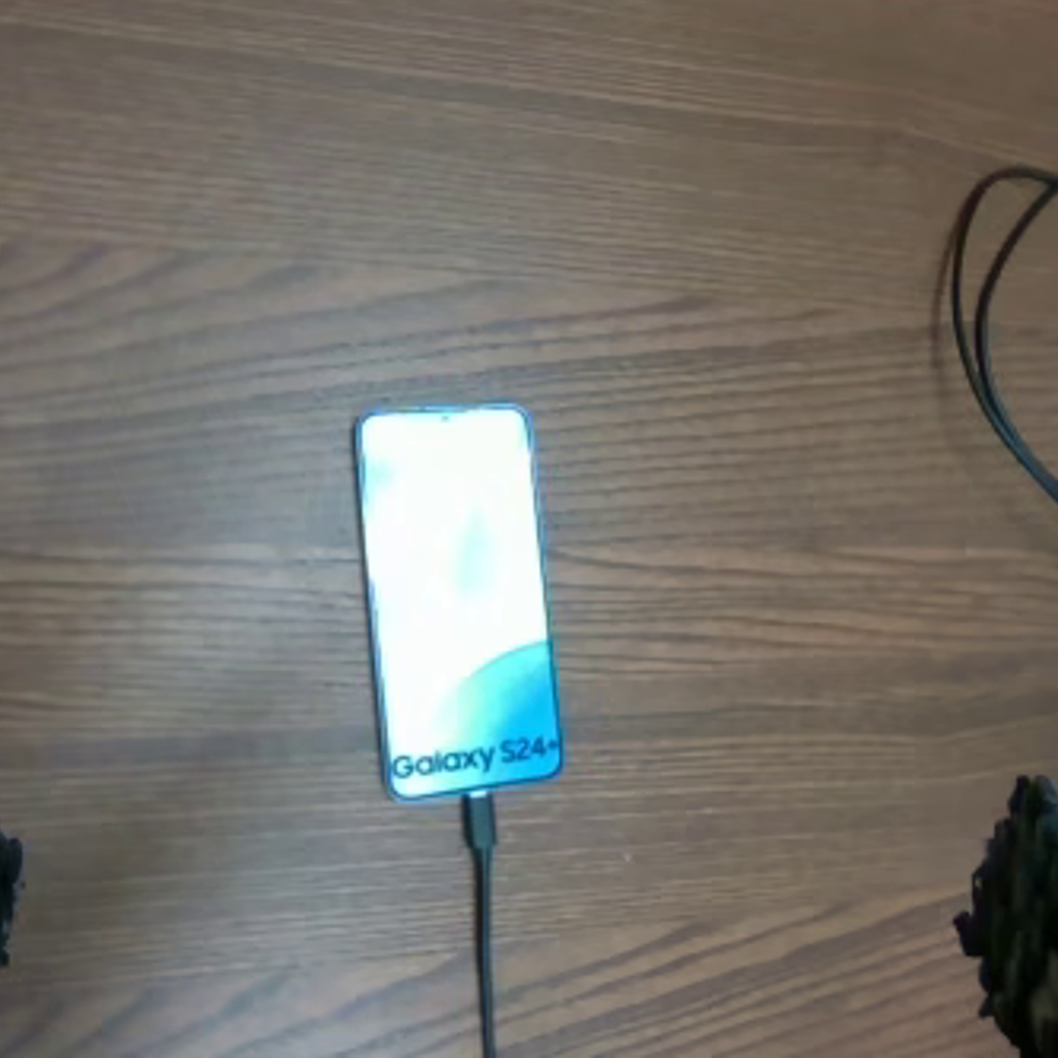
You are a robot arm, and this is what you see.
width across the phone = 0.074 meters
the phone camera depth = 0.434 meters
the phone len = 0.158 meters
